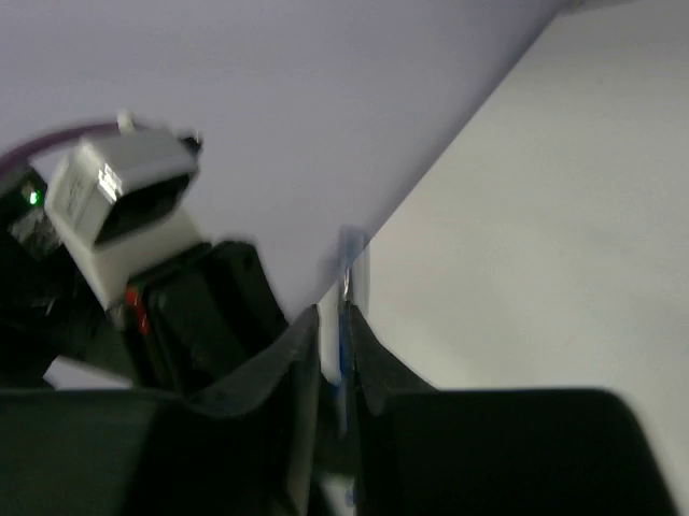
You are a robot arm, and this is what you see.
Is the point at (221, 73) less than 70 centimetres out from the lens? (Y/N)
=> Y
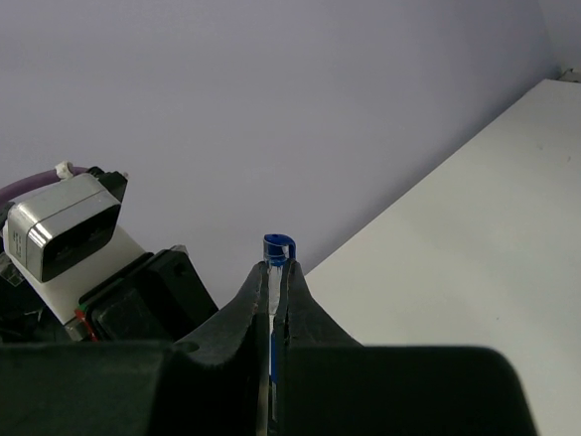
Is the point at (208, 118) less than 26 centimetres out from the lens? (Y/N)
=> N
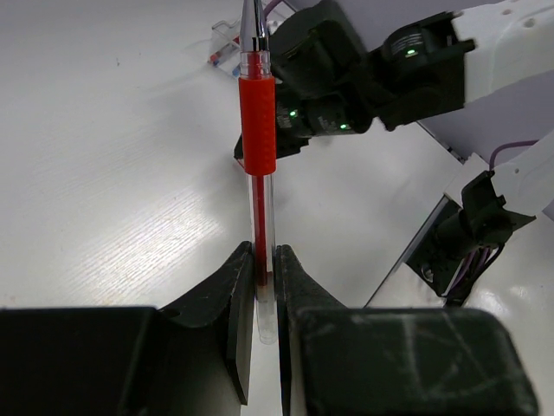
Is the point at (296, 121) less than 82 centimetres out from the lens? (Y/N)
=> Y
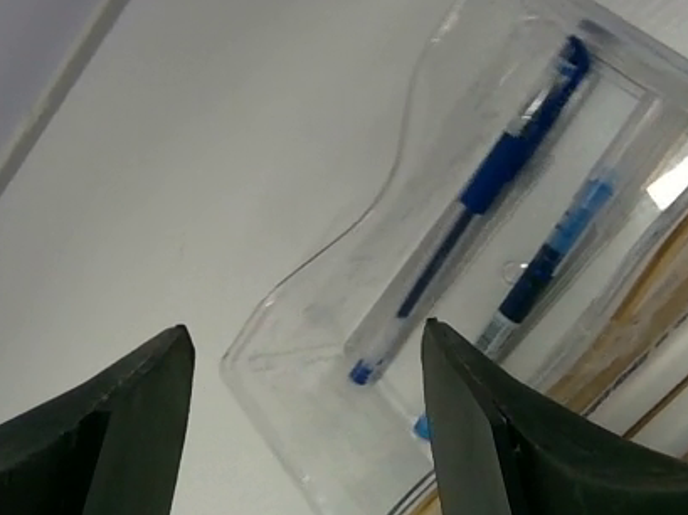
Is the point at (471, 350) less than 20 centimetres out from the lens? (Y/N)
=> Y
